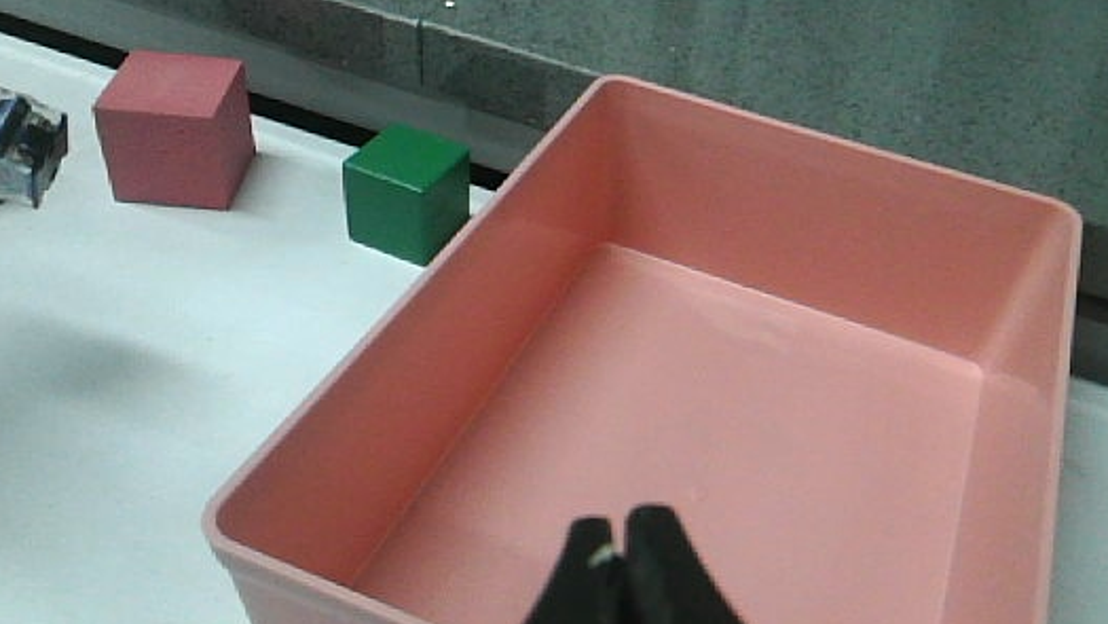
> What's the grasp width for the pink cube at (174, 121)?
About 8.1 centimeters.
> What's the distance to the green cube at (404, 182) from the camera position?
Estimated at 52.8 centimeters.
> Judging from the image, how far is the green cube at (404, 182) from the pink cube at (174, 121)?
It's about 12.3 centimeters.
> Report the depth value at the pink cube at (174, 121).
It's roughly 53.6 centimeters from the lens.
